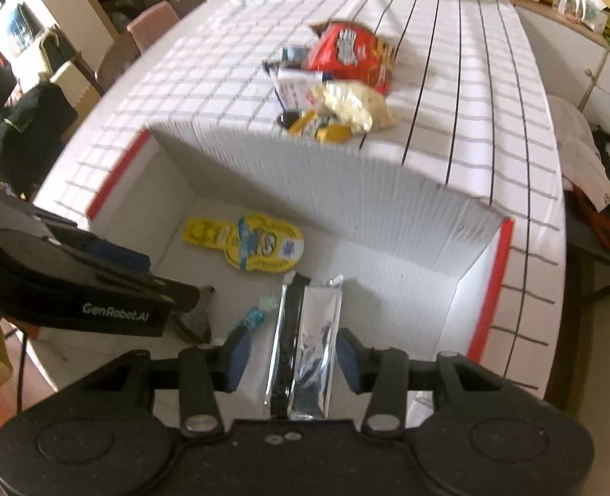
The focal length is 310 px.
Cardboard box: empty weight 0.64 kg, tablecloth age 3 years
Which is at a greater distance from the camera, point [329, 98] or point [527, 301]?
Point [329, 98]

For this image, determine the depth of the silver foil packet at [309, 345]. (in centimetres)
20.8 cm

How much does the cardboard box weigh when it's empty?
The cardboard box weighs 0.64 kg when empty.

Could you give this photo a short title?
Robot gripper over a cardboard box

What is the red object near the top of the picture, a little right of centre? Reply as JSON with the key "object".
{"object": "red snack bag"}

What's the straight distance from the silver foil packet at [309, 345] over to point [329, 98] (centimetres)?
22.4 cm

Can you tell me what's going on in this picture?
A black gripper reaches into an open white cardboard box holding a few small packaged items, with more packets lying on a checked tablecloth behind it.

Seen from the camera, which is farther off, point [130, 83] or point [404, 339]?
Point [130, 83]

